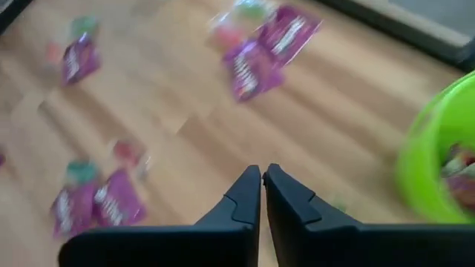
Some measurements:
After rotating the picture a whole turn, is the magenta packet near (289, 28) on the right or left of the magenta-purple candy packet near (82, 61)?
A: left B: right
B
Were the magenta-purple candy packet near (82, 61) swapped with the purple packet near (254, 70), would the magenta-purple candy packet near (82, 61) move toward the right side of the frame?
A: no B: yes
B
